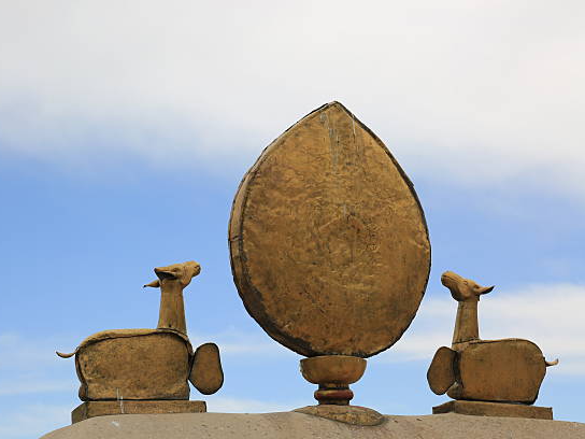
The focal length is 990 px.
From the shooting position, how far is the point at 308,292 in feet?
16.1

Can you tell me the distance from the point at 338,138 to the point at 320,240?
1.86ft

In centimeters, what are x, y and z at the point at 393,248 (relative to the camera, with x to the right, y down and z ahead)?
(52, 15, 518)

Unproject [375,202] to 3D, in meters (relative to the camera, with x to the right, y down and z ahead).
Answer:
(0.43, -0.09, 5.17)

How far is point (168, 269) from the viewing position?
16.3 ft

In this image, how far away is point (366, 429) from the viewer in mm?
4872

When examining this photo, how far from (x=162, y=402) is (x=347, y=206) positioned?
135 cm

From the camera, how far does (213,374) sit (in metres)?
4.93

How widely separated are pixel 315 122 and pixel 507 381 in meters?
1.78

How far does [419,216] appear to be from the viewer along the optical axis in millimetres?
5381

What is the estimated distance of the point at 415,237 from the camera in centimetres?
531

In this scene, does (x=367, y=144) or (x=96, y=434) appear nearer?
(x=96, y=434)

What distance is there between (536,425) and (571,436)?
0.68ft

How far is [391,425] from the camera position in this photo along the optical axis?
197 inches

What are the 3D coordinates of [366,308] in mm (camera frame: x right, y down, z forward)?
(375, 452, 5060)

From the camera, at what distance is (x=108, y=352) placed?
472 centimetres

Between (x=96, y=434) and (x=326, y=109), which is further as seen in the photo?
(x=326, y=109)

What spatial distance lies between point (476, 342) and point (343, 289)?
3.10 ft

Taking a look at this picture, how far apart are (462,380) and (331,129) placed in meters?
1.54

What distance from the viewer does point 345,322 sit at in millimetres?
5008
